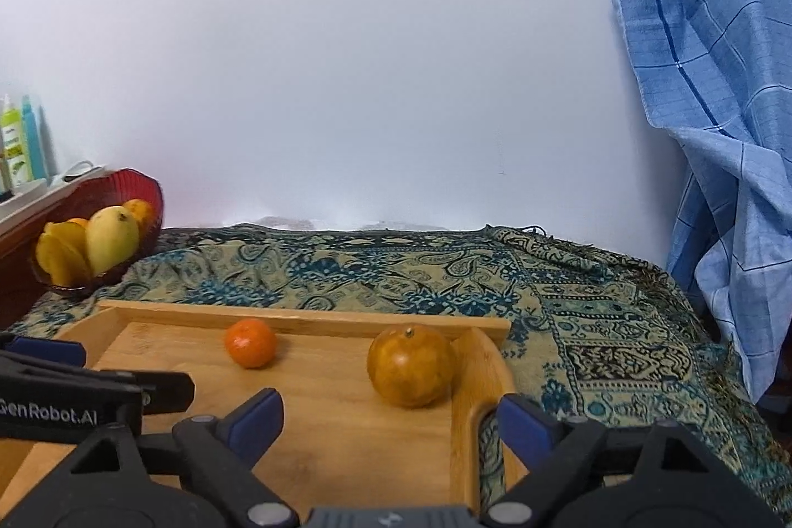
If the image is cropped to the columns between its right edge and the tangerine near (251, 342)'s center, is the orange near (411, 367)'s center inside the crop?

yes

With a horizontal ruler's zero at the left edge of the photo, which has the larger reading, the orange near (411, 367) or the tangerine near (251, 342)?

the orange

